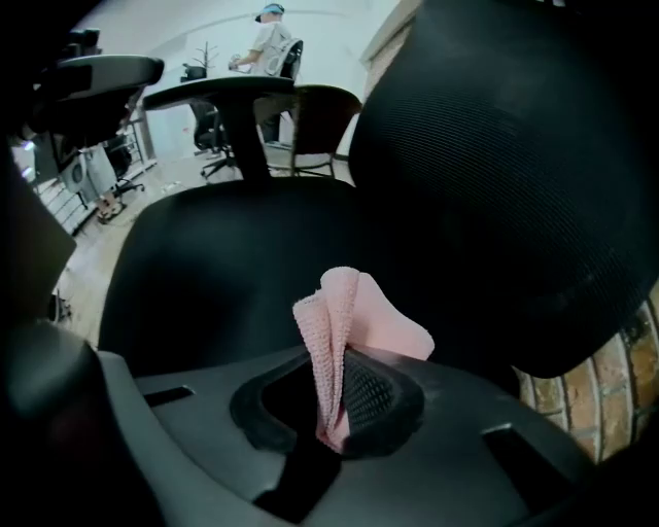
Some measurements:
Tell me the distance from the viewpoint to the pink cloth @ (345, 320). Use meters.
The depth is 0.100 m.
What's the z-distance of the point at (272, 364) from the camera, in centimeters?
Close to 6.7 cm.
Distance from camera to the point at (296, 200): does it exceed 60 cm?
no
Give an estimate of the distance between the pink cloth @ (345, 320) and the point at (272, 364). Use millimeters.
Roughly 53 mm.
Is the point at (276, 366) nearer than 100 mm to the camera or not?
yes
